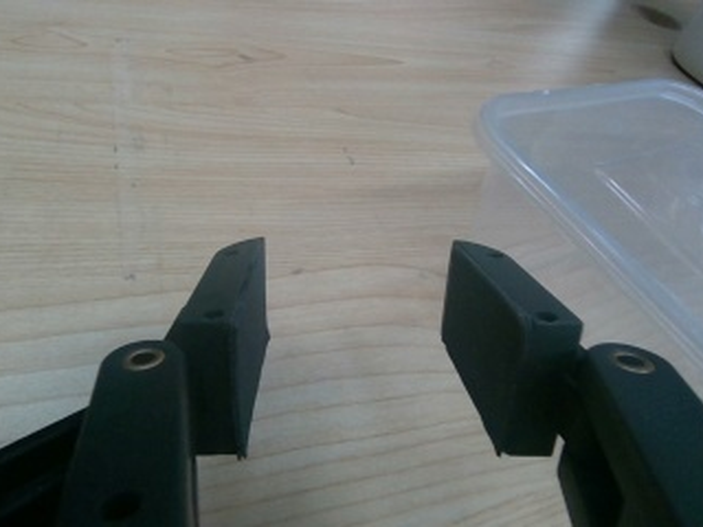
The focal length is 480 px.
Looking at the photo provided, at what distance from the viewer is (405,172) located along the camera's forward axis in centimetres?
21.9

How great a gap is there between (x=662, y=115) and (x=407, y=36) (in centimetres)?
17.0

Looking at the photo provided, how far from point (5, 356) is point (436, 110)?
22.4 cm

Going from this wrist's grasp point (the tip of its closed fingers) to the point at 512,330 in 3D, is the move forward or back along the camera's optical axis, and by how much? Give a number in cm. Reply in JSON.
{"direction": "back", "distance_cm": 3.3}

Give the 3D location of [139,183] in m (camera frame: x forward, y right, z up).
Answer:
(0.174, -0.080, 0.030)

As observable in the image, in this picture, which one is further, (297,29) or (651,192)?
(297,29)

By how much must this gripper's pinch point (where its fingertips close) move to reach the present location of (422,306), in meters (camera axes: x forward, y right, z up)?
(0.060, 0.024, -0.009)

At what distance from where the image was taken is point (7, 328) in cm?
12.7

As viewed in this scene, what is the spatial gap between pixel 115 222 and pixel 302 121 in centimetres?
10.2

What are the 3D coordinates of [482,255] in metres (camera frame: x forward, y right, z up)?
(0.098, 0.026, 0.002)

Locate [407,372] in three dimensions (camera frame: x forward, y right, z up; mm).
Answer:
(154, 17, -35)

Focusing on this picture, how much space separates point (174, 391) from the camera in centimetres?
6.1

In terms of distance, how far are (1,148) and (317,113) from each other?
0.14 m

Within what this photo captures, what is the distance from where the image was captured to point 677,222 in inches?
8.81

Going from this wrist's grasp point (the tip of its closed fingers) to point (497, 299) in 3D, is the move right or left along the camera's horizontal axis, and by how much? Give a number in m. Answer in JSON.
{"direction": "right", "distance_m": 0.024}

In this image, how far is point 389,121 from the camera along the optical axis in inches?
9.53

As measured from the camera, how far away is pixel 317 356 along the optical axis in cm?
14.9

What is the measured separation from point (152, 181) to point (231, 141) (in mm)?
41

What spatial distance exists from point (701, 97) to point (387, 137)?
125 mm

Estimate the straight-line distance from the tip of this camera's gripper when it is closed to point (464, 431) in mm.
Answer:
64

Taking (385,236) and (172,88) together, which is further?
(172,88)

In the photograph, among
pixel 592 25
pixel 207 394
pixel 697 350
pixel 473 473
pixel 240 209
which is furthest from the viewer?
pixel 592 25

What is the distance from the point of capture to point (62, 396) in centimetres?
12.0

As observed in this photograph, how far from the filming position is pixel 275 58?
25.4 cm

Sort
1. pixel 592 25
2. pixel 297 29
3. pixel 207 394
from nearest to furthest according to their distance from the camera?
pixel 207 394, pixel 297 29, pixel 592 25

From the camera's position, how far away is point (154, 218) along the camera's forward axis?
0.542 ft
